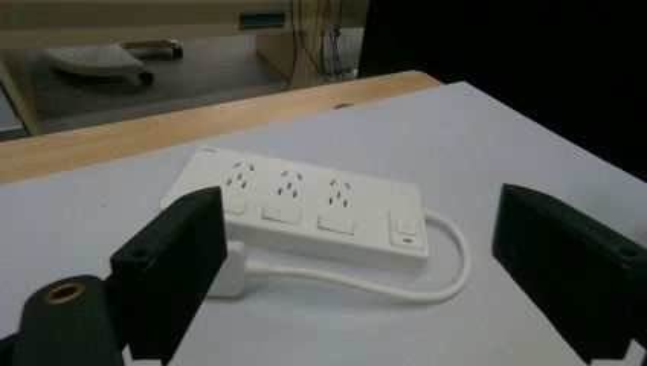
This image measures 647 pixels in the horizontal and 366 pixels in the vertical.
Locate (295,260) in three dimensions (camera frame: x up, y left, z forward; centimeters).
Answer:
(-6.1, 2.3, 26.3)

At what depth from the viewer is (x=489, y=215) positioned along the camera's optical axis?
338mm

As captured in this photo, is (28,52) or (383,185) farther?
(28,52)

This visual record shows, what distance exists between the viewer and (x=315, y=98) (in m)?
0.51

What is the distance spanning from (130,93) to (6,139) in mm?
494

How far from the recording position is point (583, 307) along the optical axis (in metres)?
0.07

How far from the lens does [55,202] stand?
269 mm

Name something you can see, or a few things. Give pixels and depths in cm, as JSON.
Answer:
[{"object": "strip", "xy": [301, 208], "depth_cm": 27.2}]

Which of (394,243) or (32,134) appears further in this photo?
(32,134)

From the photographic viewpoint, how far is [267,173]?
0.30 meters

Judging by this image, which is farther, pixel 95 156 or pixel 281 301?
pixel 95 156

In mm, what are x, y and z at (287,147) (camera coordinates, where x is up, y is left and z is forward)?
(40, 40, 370)

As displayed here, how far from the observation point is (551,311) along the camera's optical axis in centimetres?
8.0

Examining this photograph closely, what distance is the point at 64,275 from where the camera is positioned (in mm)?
226

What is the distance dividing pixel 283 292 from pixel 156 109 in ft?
4.83

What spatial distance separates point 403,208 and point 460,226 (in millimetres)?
71

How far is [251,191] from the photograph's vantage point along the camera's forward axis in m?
0.28

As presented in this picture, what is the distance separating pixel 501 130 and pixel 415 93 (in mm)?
137
